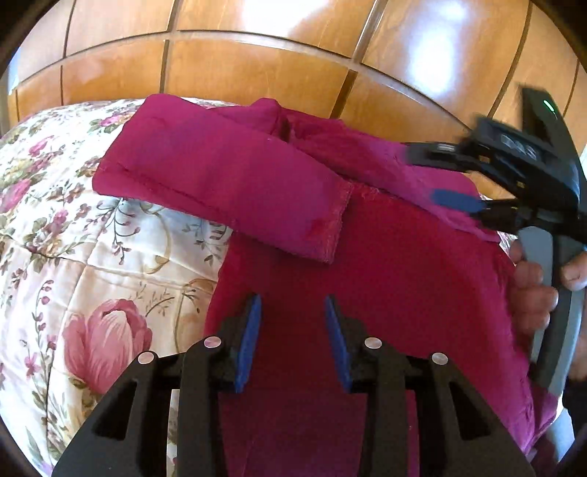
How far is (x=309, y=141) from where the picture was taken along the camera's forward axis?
23.8 cm

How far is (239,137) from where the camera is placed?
0.167 metres

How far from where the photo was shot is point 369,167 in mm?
241

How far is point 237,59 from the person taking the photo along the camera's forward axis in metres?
0.323

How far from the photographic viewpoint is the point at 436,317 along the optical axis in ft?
0.478

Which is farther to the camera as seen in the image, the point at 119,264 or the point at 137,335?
the point at 119,264

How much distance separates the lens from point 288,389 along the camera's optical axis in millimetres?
93

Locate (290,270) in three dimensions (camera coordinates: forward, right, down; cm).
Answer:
(14.1, -0.2, 1.6)

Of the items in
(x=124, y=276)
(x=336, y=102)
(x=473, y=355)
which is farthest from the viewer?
(x=336, y=102)

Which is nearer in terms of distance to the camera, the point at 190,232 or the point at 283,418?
the point at 283,418

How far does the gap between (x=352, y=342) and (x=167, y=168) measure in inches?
5.86

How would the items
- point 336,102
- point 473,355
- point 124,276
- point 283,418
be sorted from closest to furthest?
point 283,418 → point 124,276 → point 473,355 → point 336,102

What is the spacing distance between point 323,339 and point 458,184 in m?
0.351

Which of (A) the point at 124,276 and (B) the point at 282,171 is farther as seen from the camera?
(B) the point at 282,171

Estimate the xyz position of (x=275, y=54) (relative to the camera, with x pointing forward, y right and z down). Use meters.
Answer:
(0.319, -0.034, -0.365)

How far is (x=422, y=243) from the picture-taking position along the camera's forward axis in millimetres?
198

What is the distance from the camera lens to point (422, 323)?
14.0 cm

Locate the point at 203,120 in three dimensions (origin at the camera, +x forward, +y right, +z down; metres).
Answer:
(0.157, -0.074, -0.103)

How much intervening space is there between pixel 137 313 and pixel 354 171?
23.3 cm

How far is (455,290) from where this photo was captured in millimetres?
169

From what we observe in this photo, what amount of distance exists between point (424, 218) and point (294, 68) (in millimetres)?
365

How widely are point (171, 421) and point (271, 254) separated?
4.46 inches
